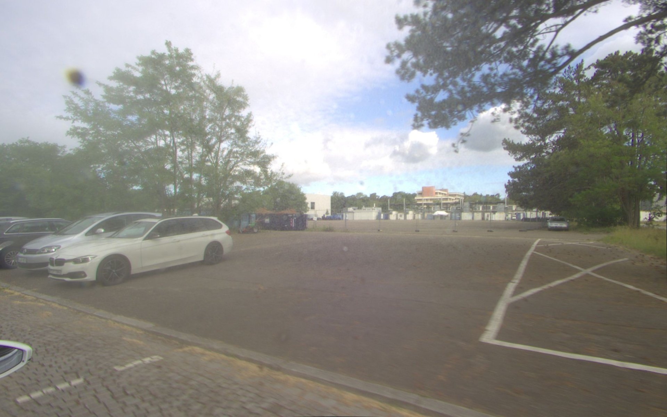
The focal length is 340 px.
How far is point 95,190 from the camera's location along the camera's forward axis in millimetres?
18456

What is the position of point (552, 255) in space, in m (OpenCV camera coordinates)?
(7.03, 1.25, 10.96)

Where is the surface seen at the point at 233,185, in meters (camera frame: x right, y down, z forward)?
(-7.08, -2.00, 24.18)

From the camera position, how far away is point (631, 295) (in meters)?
5.86

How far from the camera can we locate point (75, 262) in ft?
24.1

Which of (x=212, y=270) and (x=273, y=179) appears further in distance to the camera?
(x=273, y=179)

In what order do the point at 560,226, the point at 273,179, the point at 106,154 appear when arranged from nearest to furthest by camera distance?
the point at 106,154 → the point at 273,179 → the point at 560,226

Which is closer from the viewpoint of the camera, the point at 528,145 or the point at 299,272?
the point at 299,272

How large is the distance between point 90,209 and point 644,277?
19281mm

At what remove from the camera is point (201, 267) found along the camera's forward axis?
379 inches

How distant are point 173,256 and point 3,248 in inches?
223

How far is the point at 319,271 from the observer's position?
871cm

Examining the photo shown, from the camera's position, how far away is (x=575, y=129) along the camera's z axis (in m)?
33.2

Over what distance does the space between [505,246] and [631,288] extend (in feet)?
23.3

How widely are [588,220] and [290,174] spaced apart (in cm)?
3004

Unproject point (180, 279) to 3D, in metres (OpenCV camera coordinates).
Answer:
(-3.64, 1.48, 8.06)

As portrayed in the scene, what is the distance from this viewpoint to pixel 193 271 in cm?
916

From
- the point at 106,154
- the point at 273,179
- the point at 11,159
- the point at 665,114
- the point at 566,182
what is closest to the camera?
the point at 665,114

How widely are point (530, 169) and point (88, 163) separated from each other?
40424 mm

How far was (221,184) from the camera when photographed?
19.6m

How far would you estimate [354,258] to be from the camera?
35.1 feet

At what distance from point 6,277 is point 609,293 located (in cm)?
1385
